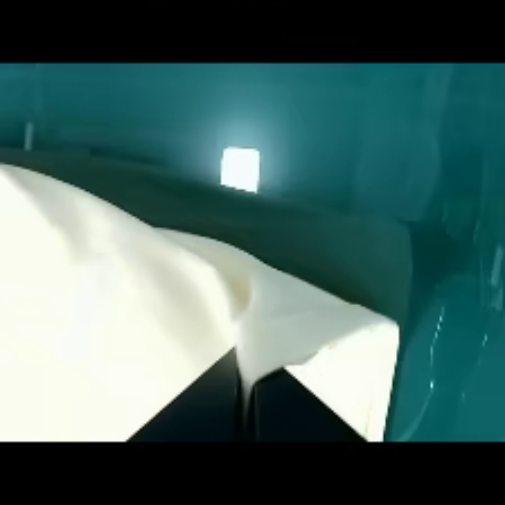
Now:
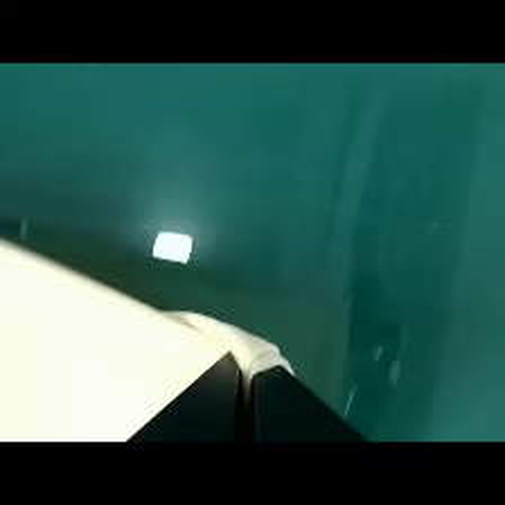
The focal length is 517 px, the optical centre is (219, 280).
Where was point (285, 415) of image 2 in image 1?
on the gripper
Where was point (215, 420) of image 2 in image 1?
on the gripper
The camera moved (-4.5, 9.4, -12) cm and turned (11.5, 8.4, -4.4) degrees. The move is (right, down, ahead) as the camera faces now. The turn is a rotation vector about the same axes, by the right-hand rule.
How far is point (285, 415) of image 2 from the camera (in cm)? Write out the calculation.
Same point in image 1: it moves with the camera, so can't triangulate
Depth by eye: about 11.7 cm
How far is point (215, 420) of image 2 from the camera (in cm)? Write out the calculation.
Same point in image 1: it moves with the camera, so can't triangulate
Depth by eye: about 11.4 cm
